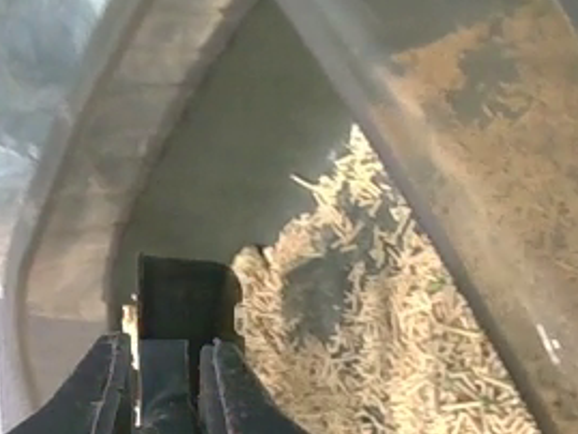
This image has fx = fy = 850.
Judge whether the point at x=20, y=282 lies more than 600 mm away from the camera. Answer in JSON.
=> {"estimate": false}
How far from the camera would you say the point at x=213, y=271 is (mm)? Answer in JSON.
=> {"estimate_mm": 219}
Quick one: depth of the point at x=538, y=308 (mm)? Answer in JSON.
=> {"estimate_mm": 121}
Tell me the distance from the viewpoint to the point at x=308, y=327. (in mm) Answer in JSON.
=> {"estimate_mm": 328}
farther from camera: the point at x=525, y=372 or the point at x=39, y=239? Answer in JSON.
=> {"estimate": "point at x=39, y=239"}
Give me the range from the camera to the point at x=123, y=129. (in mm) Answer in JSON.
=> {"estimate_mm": 283}
